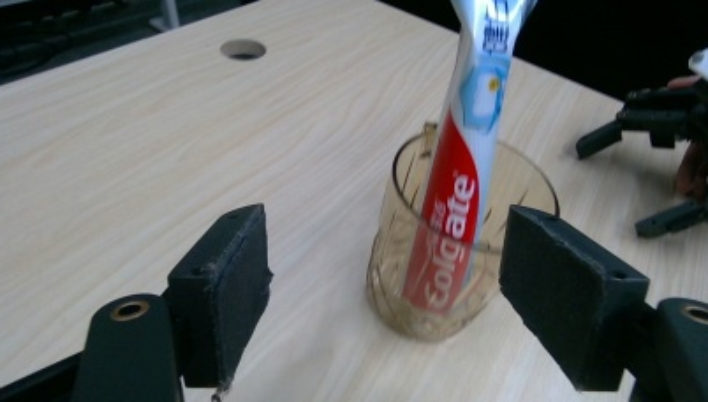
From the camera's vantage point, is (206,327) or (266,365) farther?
(266,365)

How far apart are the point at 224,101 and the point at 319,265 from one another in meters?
0.199

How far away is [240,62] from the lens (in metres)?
0.409

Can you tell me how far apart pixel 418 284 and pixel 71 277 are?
0.202m

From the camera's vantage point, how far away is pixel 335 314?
0.230 metres

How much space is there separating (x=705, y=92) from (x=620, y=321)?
33.2 centimetres

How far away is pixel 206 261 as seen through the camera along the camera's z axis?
7.1cm

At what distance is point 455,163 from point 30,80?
388 mm

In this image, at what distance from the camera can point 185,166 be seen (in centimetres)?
29.5

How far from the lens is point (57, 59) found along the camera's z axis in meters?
1.568

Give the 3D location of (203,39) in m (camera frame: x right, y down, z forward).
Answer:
(-0.170, -0.182, 0.431)

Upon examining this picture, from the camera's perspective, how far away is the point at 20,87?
0.332 meters

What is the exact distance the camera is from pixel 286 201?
0.285m

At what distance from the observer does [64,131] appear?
0.303 m

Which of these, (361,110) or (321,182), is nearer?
(321,182)

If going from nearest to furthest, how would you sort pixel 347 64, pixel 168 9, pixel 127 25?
pixel 347 64, pixel 168 9, pixel 127 25

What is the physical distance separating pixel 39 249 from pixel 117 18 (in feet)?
6.874

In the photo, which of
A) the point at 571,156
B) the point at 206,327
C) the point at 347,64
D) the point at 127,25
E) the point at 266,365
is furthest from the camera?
the point at 127,25

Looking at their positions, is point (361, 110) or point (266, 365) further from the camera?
point (361, 110)

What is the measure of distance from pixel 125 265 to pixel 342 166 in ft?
0.559

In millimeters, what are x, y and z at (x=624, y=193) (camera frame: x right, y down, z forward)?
(249, -7, 351)

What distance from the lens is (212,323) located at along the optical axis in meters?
0.069

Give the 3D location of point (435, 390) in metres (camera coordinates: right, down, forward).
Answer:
(0.045, 0.104, 0.209)
